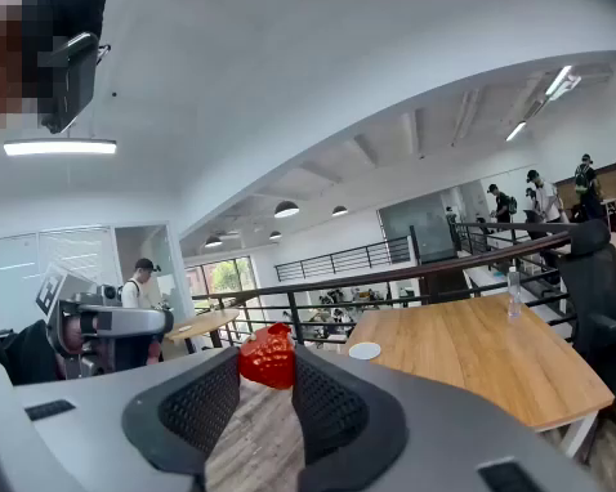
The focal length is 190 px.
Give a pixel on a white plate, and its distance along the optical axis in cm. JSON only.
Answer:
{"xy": [365, 350], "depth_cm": 69.6}

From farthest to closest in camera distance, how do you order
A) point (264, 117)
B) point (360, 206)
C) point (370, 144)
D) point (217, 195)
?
1. point (360, 206)
2. point (370, 144)
3. point (217, 195)
4. point (264, 117)

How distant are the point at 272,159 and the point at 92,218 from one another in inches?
84.55

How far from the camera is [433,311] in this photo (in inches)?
34.53

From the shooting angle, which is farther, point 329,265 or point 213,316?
point 329,265

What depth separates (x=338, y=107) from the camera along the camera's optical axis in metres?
1.173

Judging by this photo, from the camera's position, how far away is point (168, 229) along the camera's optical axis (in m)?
2.184

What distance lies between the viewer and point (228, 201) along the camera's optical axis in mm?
1832

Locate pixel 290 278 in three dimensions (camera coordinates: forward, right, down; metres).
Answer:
(6.824, -0.599, 1.164)

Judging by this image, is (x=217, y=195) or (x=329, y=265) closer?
(x=217, y=195)

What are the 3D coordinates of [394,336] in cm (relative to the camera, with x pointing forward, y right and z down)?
(74.8, 36.8, 36.3)

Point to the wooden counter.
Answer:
(486,357)

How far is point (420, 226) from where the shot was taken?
16.391ft

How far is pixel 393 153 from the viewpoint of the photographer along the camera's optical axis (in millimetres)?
4433

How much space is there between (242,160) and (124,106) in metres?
1.426

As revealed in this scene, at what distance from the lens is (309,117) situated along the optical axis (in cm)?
129.0

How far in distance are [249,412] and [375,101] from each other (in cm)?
219.4

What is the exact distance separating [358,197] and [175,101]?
470.1cm

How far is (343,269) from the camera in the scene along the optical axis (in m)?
5.898
